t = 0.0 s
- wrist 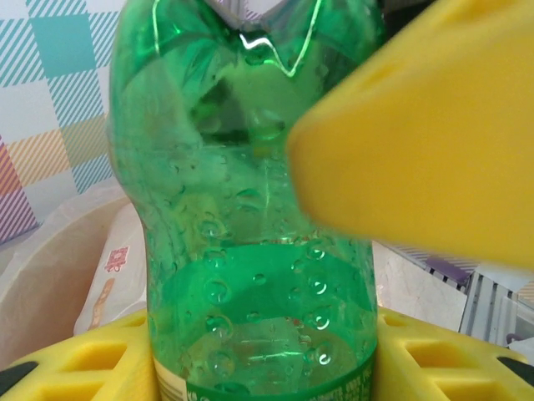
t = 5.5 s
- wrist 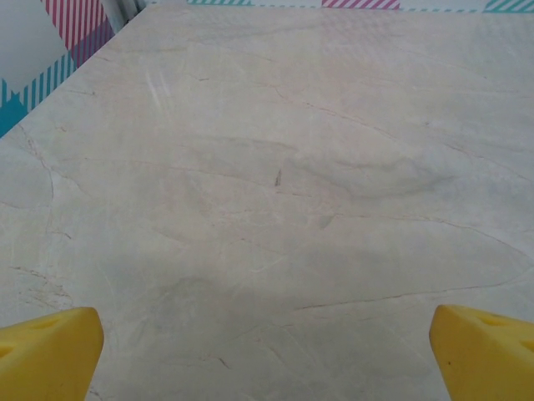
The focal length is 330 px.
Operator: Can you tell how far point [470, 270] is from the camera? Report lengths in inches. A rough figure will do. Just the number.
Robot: 6
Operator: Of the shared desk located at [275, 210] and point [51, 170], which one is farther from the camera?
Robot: point [51, 170]
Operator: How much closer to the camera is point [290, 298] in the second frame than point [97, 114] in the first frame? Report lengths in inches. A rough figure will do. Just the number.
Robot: 18
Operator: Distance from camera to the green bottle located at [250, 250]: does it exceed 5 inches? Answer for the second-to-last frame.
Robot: No
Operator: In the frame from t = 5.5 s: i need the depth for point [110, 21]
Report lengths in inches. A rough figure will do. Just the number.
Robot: 17
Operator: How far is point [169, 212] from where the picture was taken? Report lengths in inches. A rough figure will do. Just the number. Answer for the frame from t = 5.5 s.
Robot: 8
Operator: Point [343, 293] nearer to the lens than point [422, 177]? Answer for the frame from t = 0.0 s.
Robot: No
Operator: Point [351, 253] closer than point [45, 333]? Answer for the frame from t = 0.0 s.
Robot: Yes
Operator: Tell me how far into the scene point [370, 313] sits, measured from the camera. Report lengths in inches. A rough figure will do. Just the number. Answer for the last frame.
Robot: 6
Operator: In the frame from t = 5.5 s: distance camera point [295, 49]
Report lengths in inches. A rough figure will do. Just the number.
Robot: 12
